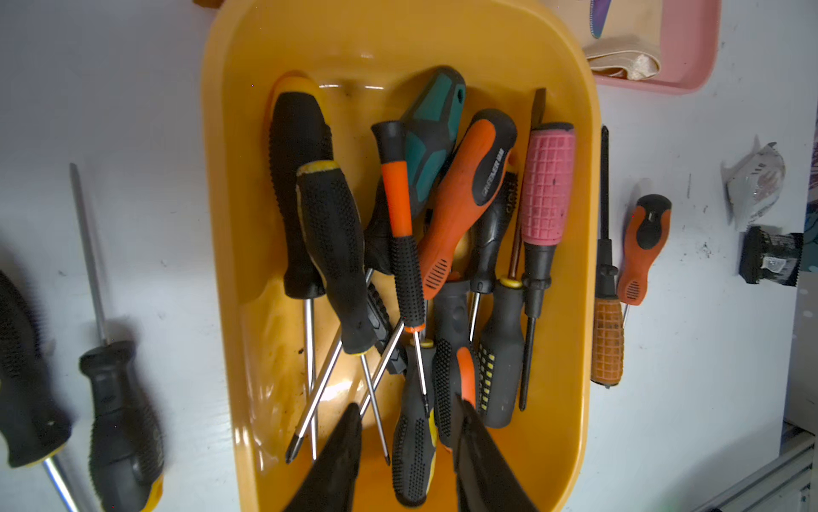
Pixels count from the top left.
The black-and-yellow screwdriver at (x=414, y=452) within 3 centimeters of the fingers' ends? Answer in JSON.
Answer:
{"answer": false}
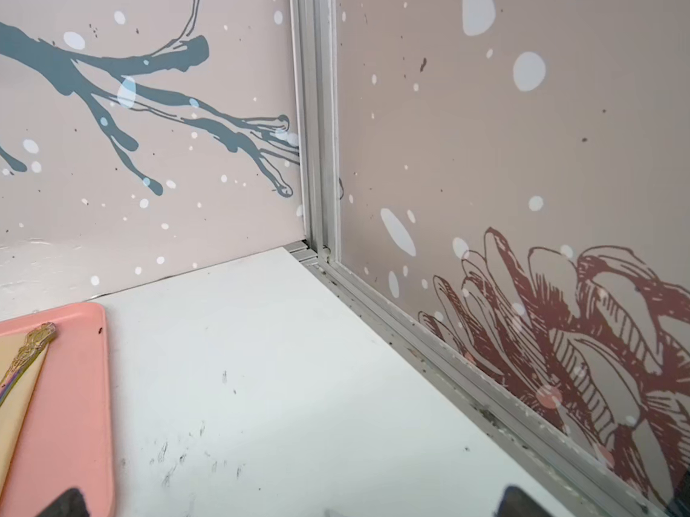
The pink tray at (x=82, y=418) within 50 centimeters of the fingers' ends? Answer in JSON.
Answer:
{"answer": true}
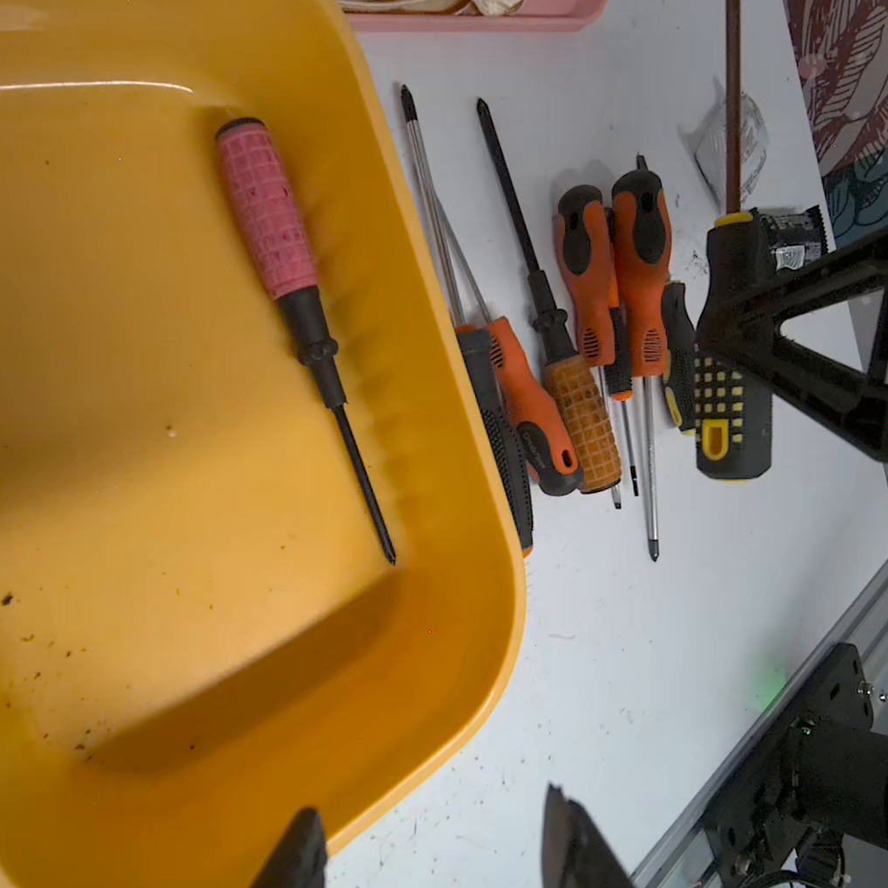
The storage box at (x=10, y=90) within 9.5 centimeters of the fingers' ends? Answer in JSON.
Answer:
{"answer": false}
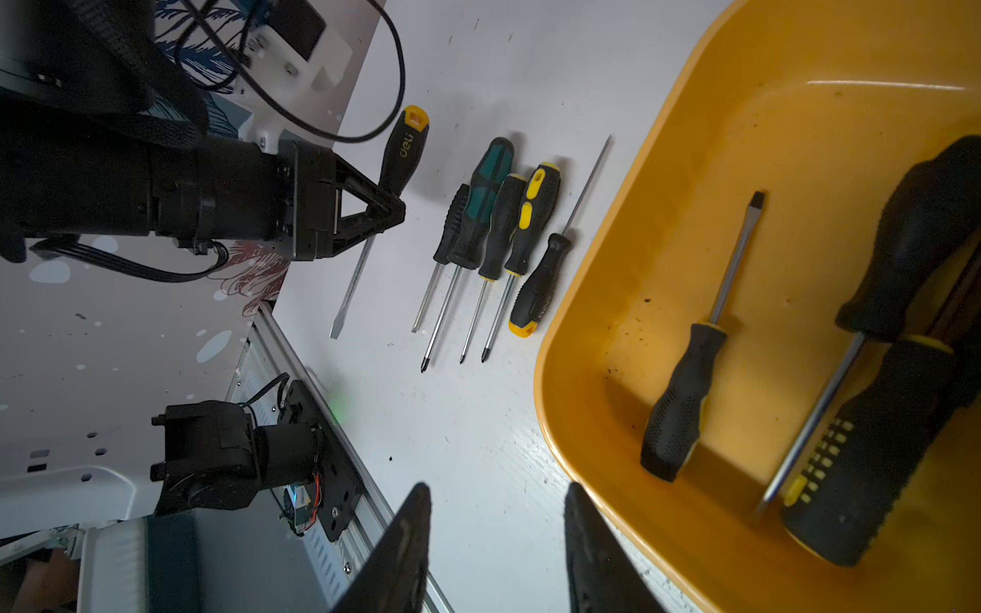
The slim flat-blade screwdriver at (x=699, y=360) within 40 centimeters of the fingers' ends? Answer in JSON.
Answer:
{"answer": true}
